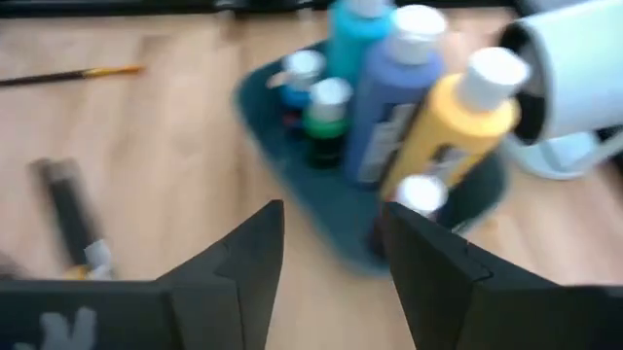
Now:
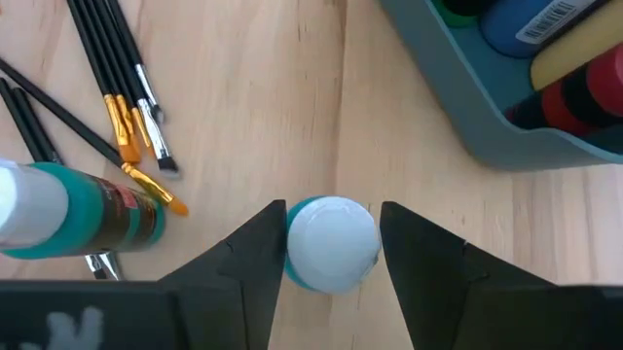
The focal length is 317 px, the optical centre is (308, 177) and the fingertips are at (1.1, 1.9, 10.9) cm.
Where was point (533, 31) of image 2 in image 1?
[367, 176]
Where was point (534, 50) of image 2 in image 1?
[376, 184]
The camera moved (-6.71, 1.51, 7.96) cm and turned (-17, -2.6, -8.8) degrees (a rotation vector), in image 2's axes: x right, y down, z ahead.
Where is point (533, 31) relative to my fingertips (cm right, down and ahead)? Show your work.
Match in image 1: (367, 176)
Lens distortion: small
With the camera's turn undone = (367, 176) rotated by (17, 2.6, 8.8) degrees = (392, 90)
Disparity in x = 392 - 533 = -141 px
Pixels from centre = 392 - 308 = 84 px
Depth = (focal length * move right - pixels from centre * move ahead) / disparity = (317 * (-6.71) - 84 * 7.96) / (-141) = (-2127.07 - 668.64) / (-141) = -2795.71 / (-141) = 19.8 cm
Right of the camera: about 14.3 cm
Down from the camera: about -9.3 cm
From the fingertips = (right, down, depth) - fingertips = (14.3, -9.3, 19.8) - (1.1, 1.9, 10.9) = (13.2, -11.2, 8.9) cm
Between the fingers? no
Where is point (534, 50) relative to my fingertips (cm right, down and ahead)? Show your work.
Match in image 1: (376, 184)
Lens distortion: small
With the camera's turn undone = (376, 184) rotated by (17, 2.6, 8.8) degrees = (399, 100)
Disparity in x = 399 - 534 = -135 px
Pixels from centre = 399 - 308 = 91 px
Depth = (focal length * move right - pixels from centre * move ahead) / disparity = (317 * (-6.71) - 91 * 7.96) / (-135) = (-2127.07 - 724.36) / (-135) = -2851.43 / (-135) = 21.1 cm
Right of the camera: about 15.3 cm
Down from the camera: about -8.6 cm
From the fingertips = (right, down, depth) - fingertips = (15.3, -8.6, 21.1) - (1.1, 1.9, 10.9) = (14.2, -10.5, 10.2) cm
Between the fingers? no
